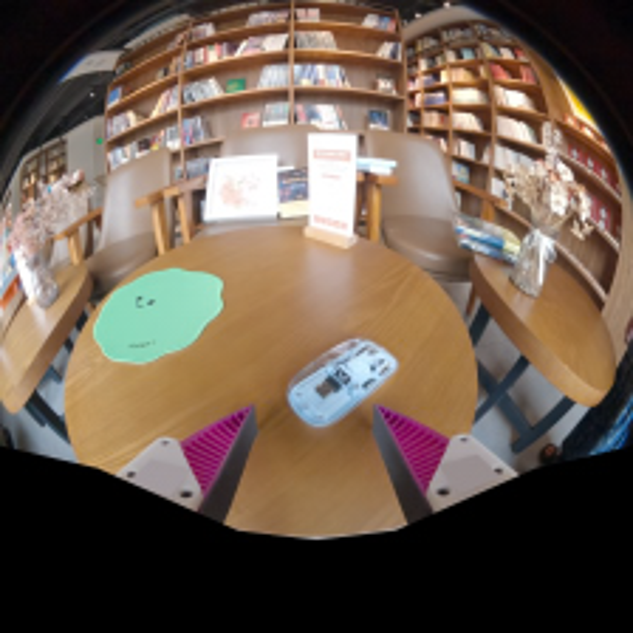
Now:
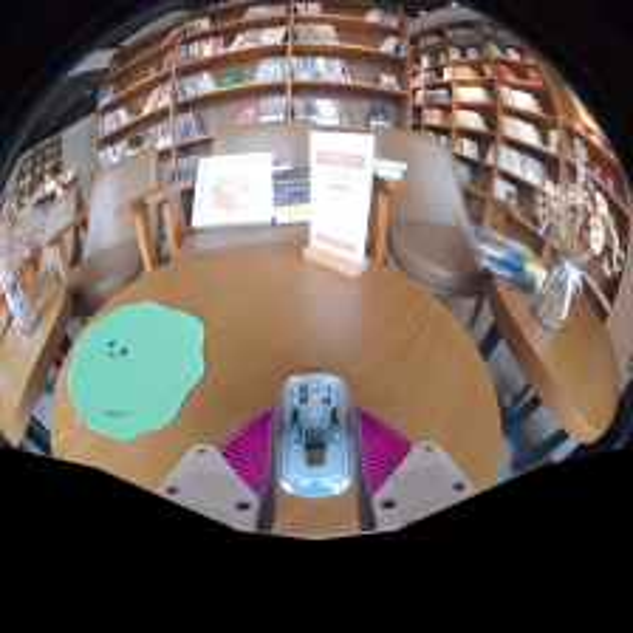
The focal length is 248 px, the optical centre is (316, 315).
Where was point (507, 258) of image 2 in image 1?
[487, 238]
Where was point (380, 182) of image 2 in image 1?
[372, 177]
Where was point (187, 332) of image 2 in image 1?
[208, 284]
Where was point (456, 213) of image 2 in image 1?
[448, 207]
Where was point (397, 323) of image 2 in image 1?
[379, 278]
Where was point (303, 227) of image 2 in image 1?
[304, 219]
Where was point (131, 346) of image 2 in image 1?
[158, 297]
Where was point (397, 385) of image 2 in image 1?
[376, 317]
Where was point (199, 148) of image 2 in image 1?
[206, 151]
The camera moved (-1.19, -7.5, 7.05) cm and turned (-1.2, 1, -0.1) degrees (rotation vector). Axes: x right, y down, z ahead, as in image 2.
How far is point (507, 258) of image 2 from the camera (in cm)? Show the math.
In image 1: (487, 238)
Lens distortion: too large to triangulate
Estimated depth ≈ 41.2 cm
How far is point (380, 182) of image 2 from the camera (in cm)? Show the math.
In image 1: (372, 177)
Lens distortion: too large to triangulate
Estimated depth ≈ 59.3 cm
